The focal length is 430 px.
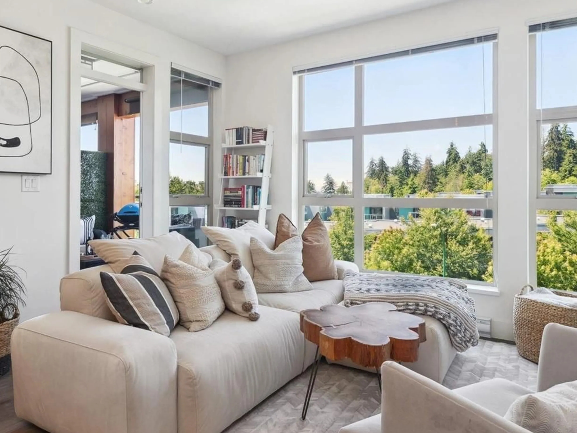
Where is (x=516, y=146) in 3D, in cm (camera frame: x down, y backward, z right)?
(-55, -339, 177)

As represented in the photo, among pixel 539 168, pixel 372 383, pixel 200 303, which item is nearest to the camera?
pixel 200 303

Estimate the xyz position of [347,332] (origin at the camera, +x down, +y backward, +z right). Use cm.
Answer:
(52, -197, 26)

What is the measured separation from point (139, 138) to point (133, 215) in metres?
0.99

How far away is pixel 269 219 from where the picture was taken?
469 cm

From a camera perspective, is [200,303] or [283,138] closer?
[200,303]

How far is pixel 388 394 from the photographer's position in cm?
109

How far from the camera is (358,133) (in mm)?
4227

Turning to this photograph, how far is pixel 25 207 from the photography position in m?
3.02

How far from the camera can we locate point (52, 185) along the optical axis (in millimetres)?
3181

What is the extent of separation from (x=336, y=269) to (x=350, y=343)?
1.71m

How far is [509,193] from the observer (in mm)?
3448

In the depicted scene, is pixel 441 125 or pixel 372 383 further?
pixel 441 125

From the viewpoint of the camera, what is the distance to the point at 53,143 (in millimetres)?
3150

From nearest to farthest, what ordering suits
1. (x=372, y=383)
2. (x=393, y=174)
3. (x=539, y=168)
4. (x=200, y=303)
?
(x=200, y=303) → (x=372, y=383) → (x=539, y=168) → (x=393, y=174)

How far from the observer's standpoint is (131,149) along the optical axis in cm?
594

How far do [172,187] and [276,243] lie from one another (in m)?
1.46

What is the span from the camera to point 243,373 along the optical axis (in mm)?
2058

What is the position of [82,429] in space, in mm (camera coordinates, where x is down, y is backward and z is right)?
(866, -1758, -845)

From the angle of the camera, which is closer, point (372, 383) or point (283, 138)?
point (372, 383)

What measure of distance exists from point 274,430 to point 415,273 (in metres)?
2.36

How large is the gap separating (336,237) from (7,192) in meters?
2.90

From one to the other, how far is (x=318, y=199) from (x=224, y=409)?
9.20ft
